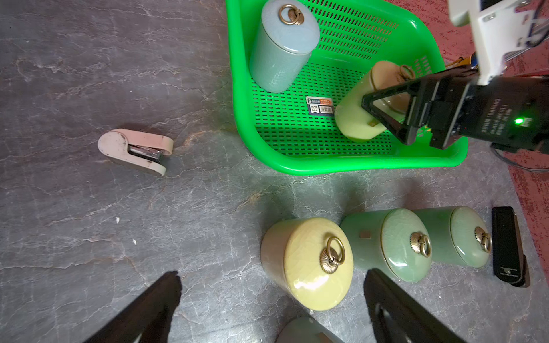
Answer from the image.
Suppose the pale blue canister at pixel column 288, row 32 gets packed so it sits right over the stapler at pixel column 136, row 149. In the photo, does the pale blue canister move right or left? left
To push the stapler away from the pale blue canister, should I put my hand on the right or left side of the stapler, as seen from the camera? right
